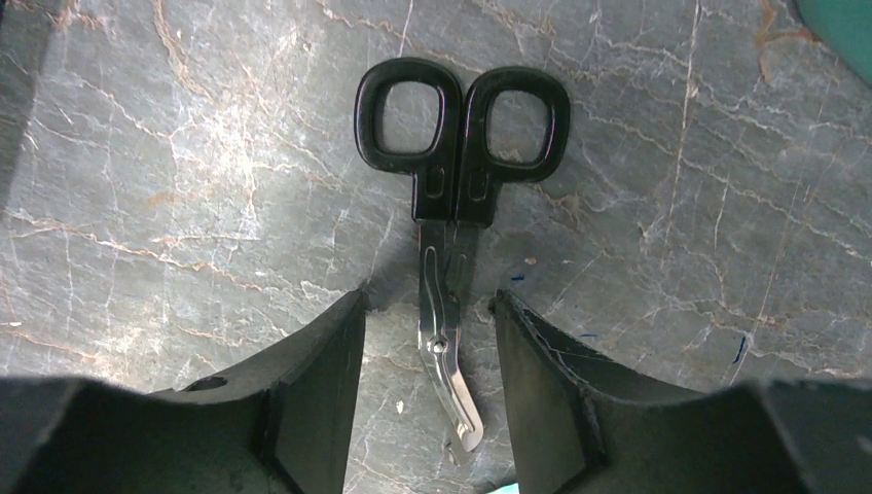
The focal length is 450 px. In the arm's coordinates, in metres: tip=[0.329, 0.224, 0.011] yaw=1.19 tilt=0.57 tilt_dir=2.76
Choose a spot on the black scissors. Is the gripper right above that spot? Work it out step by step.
Black scissors: pixel (459, 174)
Where the gripper would land: (429, 296)
Gap right in the image ≈ 0.009 m
Gap up in the image ≈ 0.041 m
Image right, in the arm's axes = (cos(yaw), sin(yaw)) = (cos(1.19), sin(1.19)) = (0.372, 0.928)
Image up, in the arm's axes = (-sin(yaw), cos(yaw)) = (-0.928, 0.372)
Move = gap right × image right + gap up × image up = 0.009 × (0.372, 0.928) + 0.041 × (-0.928, 0.372) = (-0.035, 0.024) m
Target = tip + move = (0.329, 0.224) + (-0.035, 0.024) = (0.294, 0.248) m
Length of the move = √((-0.035)² + 0.024²) = 0.042 m
Lined up (within 0.02 m)? 0.042 ≥ 0.02, so no
